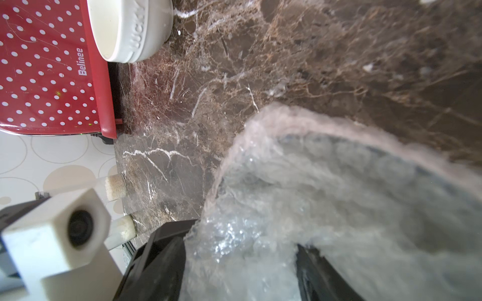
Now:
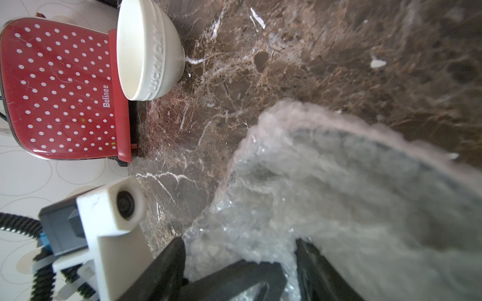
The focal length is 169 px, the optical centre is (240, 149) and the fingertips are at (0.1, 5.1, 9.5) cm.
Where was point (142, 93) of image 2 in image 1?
[121, 56]
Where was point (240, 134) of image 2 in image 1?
[241, 102]
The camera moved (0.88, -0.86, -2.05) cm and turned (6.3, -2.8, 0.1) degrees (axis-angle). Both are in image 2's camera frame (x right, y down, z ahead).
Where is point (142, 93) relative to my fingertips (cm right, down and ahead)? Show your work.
Same point in image 1: (121, 56)
Lens distortion: small, but non-square pixels can throw off triangulation
Depth by eye ≈ 20.1 cm
Right of the camera ≈ -11.6 cm
Down from the camera ≈ -6.2 cm
From the fingertips = (right, down, depth) − fingertips = (-11.6, -6.2, 20.1) − (0.1, 5.1, 9.5) = (-11.7, -11.3, 10.6) cm
Between the fingers? no
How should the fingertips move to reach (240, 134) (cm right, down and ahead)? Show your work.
Same point in image 1: (241, 102)
Lens distortion: small, but non-square pixels can throw off triangulation
Depth by eye ≈ 17.7 cm
Right of the camera = (x − centre x) × depth / focal length = (240 − 240) × 17.7 / 169 = 0.0 cm
Down from the camera = (y − centre y) × depth / focal length = (134 − 149) × 17.7 / 169 = -1.6 cm
From the fingertips = (right, down, depth) − fingertips = (0.0, -1.6, 17.7) − (0.1, 5.1, 9.5) = (-0.1, -6.7, 8.2) cm
Between the fingers? no
